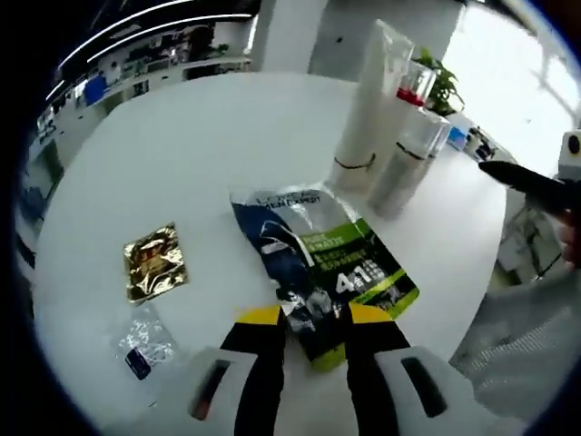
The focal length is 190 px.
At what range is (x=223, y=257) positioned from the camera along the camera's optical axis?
0.463ft

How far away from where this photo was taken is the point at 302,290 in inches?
5.04

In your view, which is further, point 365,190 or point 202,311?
point 365,190

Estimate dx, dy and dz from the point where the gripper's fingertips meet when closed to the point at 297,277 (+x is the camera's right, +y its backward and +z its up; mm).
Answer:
(-6, -9, 13)

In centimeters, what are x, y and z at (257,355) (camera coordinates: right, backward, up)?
(-2.1, -6.3, -5.3)

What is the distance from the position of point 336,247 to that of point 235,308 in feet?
0.306

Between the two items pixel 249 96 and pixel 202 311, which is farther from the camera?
pixel 249 96

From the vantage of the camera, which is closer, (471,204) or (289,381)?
(289,381)

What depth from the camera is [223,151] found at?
0.748 feet

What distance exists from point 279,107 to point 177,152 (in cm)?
25.1

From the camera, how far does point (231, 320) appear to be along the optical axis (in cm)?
11.4

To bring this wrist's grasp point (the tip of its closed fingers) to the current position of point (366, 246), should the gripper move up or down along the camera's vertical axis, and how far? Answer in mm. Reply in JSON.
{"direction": "up", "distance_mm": 31}

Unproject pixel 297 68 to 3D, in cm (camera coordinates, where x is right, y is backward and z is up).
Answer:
(-18.1, -208.0, 222.4)

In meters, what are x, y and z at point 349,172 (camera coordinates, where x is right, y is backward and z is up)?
(0.042, -0.198, 0.056)

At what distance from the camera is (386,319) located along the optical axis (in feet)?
0.287

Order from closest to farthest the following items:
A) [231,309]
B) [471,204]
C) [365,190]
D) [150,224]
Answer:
[231,309] < [150,224] < [365,190] < [471,204]

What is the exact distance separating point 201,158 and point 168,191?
67 millimetres

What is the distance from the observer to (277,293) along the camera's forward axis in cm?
12.8

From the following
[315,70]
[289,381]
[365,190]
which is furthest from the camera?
[315,70]

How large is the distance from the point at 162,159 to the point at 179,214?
0.123 meters

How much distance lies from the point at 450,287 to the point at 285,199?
7.81 inches

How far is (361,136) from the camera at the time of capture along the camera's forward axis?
165mm

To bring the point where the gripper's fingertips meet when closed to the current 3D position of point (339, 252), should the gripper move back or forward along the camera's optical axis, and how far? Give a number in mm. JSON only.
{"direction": "forward", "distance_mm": 32}

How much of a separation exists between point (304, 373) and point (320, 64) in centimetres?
353.4

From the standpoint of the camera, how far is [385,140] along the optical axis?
0.594ft

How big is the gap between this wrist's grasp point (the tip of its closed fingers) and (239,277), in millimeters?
53

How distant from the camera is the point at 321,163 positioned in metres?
0.247
